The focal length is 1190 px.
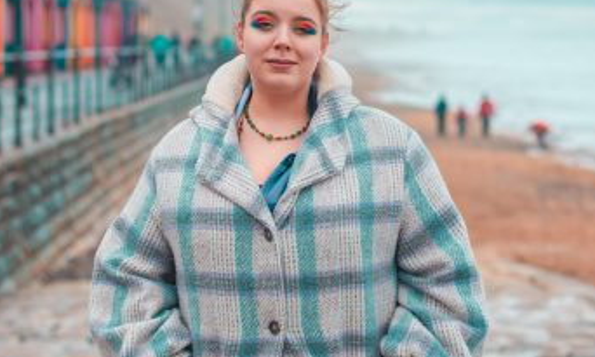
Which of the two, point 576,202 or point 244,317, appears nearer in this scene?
point 244,317

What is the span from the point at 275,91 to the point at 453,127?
124 feet

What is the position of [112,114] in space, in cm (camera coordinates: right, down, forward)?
(-317, -110, 2027)

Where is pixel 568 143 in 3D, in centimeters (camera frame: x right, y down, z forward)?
(826, -107, 3643)

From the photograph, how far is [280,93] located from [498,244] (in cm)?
1388

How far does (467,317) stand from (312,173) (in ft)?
1.44

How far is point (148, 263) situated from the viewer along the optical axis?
246 centimetres

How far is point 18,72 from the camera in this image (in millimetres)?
18430

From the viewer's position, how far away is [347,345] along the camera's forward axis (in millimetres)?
2398

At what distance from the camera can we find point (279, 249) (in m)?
2.33

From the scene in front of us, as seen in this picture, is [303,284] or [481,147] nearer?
[303,284]

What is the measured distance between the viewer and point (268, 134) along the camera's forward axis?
8.17 feet

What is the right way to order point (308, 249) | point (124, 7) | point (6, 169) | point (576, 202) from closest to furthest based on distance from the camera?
point (308, 249)
point (6, 169)
point (576, 202)
point (124, 7)

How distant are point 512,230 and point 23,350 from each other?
11324mm

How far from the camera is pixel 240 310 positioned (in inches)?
93.4

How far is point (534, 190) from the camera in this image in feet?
77.7

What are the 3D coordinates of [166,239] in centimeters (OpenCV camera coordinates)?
(-27, 13, 245)

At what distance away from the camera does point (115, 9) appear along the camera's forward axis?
4991cm

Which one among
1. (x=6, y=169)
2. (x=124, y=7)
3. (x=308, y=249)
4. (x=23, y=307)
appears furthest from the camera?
(x=124, y=7)

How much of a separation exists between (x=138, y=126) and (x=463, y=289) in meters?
20.3

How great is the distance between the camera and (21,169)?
41.4 ft

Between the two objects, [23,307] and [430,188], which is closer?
[430,188]

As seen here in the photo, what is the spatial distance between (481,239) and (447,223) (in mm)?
14420
